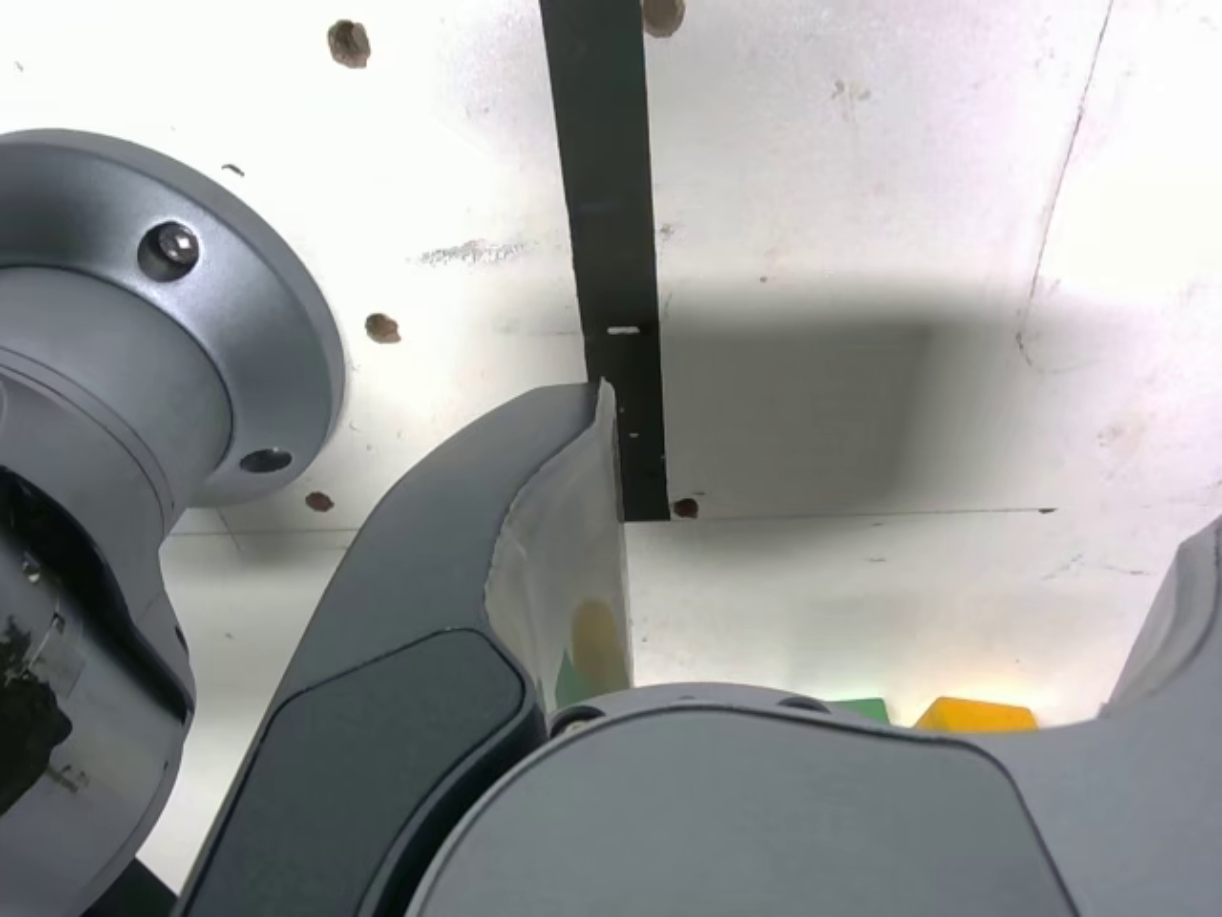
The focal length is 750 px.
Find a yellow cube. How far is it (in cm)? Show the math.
Pixel: (951, 715)
Edge pixels: (923, 715), (1032, 715)
Size in the image = 1032 - 923 = 109 px
Actual size ≈ 4.3 cm
Depth = focal length × actual size / size in the image = 750 × 4.3 / 109 = 29.6 cm
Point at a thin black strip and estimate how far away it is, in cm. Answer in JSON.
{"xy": [596, 46], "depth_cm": 15.1}
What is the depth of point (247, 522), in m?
0.24
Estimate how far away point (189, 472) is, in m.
0.17
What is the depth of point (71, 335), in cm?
15.0
